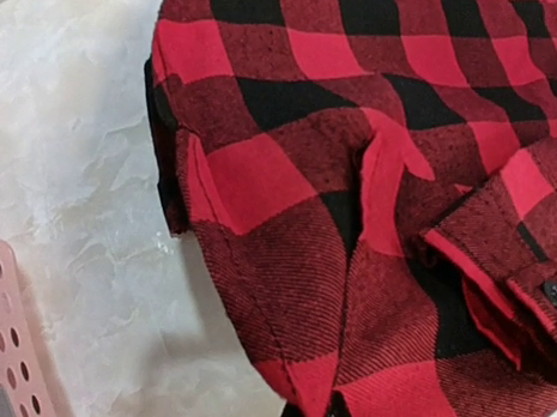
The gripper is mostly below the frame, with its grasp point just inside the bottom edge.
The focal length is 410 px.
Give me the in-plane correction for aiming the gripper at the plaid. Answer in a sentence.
To face the plaid head-on, the hand should translate 5.9 cm to the right and 3.6 cm up.
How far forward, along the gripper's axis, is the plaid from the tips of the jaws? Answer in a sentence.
To be level with the plaid, the gripper must still advance 14.4 cm.
